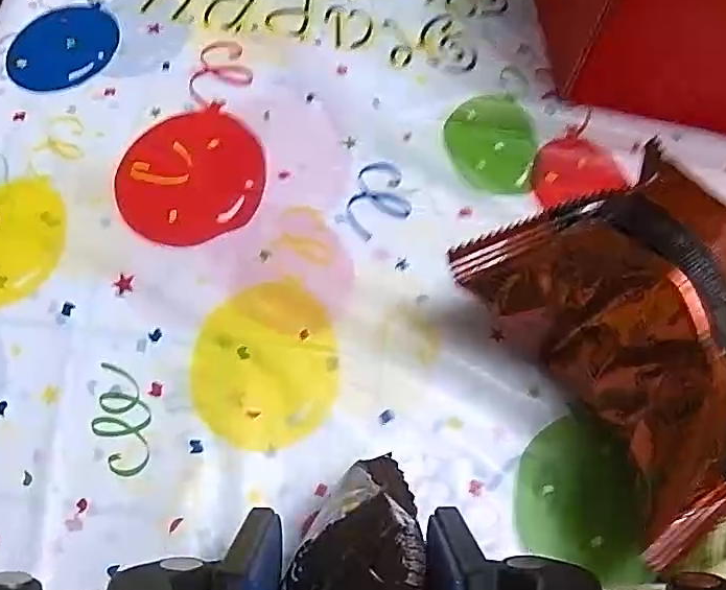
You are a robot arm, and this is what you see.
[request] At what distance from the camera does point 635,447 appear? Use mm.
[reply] 177
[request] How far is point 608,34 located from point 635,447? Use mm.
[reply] 136
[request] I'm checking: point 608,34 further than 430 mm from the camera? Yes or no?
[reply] No
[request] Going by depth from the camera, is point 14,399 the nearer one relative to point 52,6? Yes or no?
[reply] Yes
